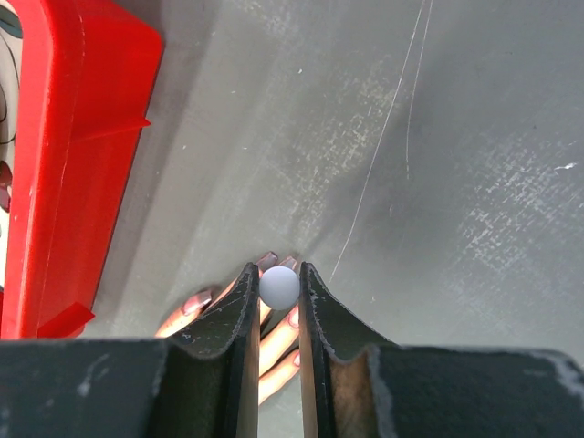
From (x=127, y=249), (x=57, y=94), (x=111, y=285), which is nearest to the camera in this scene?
(x=57, y=94)

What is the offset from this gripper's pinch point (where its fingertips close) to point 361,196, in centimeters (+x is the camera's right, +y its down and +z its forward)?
(3.8, -3.3, 2.7)

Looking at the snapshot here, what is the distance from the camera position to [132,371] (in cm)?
3.2

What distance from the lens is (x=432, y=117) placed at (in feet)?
0.50

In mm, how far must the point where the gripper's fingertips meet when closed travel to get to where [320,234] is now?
50

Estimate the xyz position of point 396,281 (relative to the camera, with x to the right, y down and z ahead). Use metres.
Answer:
(0.055, 0.031, 0.187)

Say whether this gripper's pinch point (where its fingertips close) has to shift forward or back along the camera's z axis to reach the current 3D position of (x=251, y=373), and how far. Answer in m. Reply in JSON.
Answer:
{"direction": "back", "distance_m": 0.071}

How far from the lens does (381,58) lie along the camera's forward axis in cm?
15.1

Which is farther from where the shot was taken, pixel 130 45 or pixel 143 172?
pixel 143 172

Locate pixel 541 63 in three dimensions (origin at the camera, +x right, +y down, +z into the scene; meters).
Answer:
(0.093, -0.059, 0.132)

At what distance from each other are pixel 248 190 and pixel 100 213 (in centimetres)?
9.7

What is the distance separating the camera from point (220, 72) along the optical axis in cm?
17.9

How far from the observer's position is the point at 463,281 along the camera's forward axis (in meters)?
0.17

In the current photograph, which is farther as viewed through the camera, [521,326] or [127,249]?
[127,249]

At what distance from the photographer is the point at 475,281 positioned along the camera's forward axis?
0.17m

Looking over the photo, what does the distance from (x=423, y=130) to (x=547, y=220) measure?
6.5 cm

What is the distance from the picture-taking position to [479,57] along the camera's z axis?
13.8cm

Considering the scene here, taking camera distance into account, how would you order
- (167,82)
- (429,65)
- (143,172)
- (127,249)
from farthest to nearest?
(127,249) > (143,172) > (167,82) > (429,65)

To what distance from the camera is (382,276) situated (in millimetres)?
188

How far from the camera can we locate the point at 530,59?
0.13 meters

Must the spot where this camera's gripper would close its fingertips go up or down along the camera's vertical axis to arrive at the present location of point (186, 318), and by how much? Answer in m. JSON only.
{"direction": "down", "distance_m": 0.044}

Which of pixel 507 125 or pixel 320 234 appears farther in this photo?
pixel 320 234

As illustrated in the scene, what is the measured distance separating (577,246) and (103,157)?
0.23 metres

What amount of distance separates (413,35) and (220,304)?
12.8 centimetres

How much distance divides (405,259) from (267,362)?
0.11 meters

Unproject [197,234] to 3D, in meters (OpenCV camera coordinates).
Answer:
(-0.059, 0.008, 0.225)

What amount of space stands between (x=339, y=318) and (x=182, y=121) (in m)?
0.15
